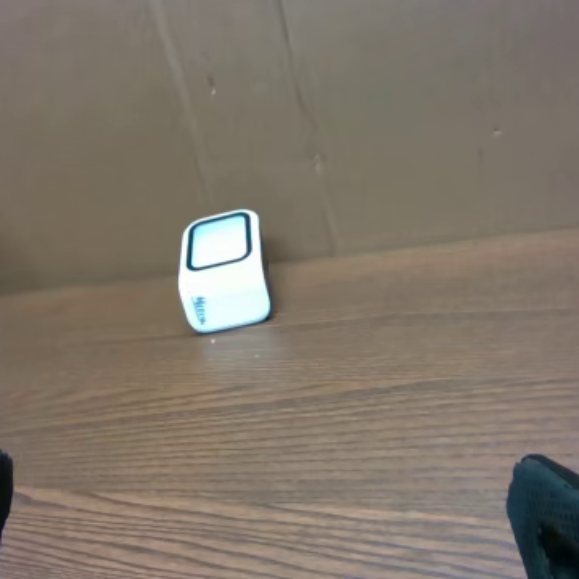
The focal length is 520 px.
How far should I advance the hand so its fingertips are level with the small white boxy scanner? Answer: around 42.1 centimetres
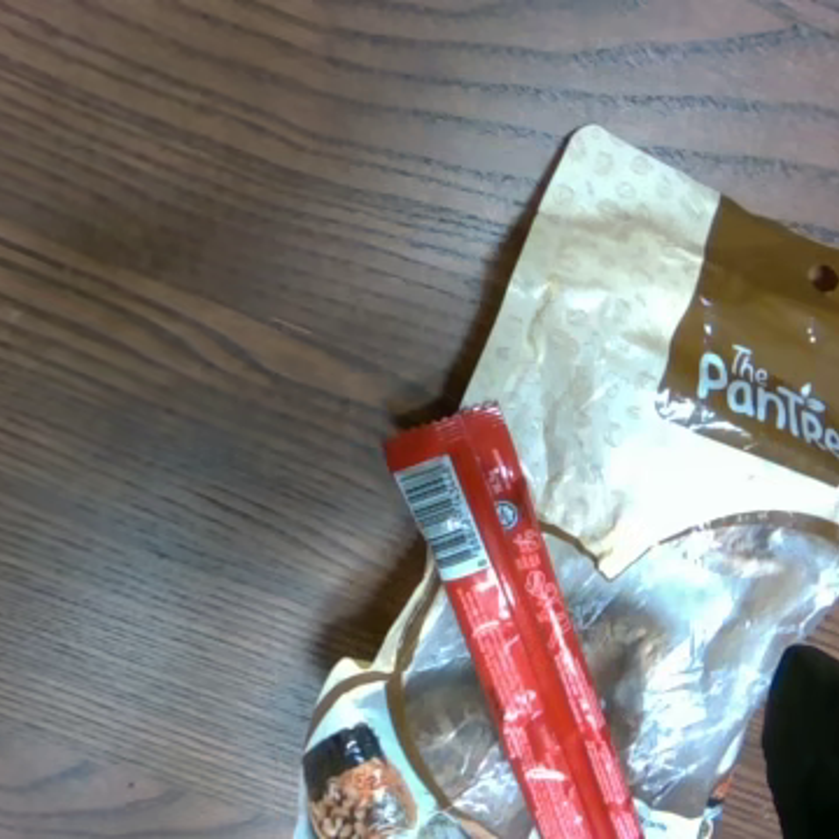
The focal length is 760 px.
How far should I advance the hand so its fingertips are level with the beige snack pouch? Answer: around 10.3 centimetres
